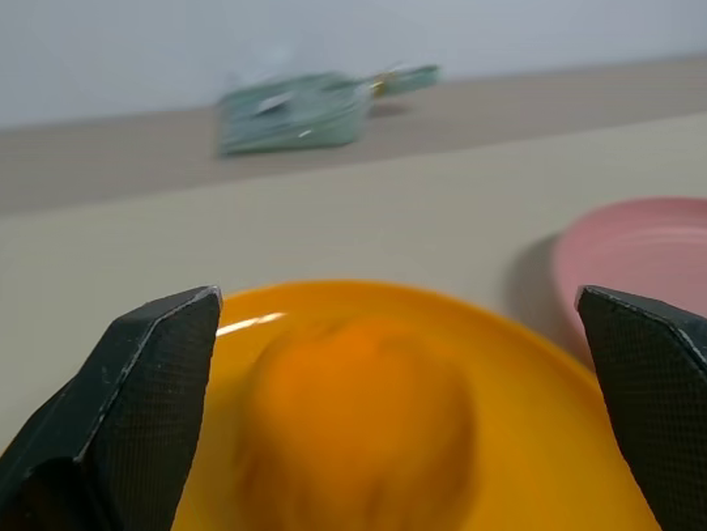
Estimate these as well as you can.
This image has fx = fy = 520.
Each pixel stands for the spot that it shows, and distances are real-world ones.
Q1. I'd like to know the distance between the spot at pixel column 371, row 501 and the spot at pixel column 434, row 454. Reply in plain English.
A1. Straight line: 2.0 cm.

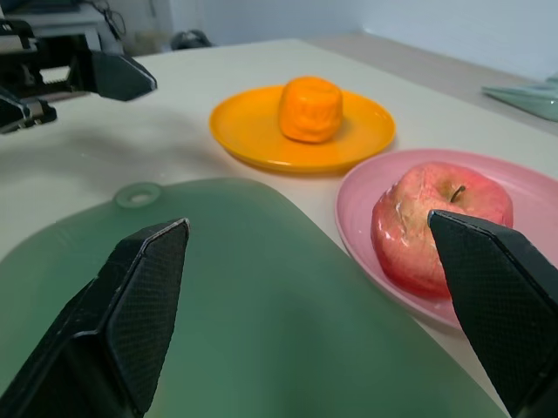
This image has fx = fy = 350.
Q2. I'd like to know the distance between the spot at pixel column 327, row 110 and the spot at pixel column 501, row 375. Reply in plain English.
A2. Straight line: 29.8 cm.

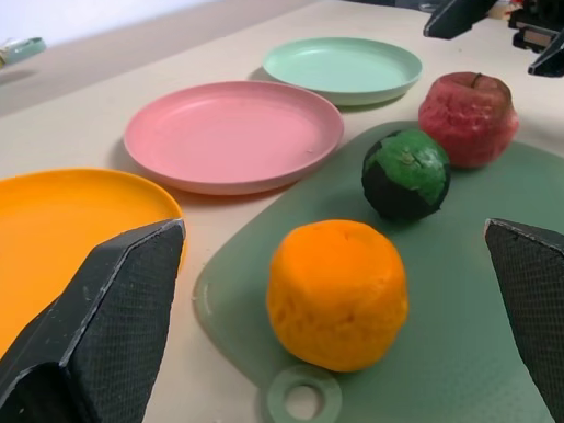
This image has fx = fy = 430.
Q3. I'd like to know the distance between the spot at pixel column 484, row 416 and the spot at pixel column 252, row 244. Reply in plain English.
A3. Straight line: 16.4 cm.

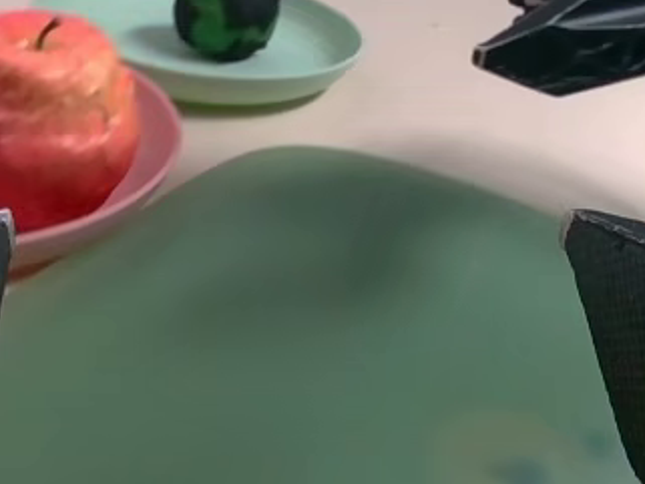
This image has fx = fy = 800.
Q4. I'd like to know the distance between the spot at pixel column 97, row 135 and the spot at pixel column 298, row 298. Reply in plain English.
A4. Straight line: 8.6 cm.

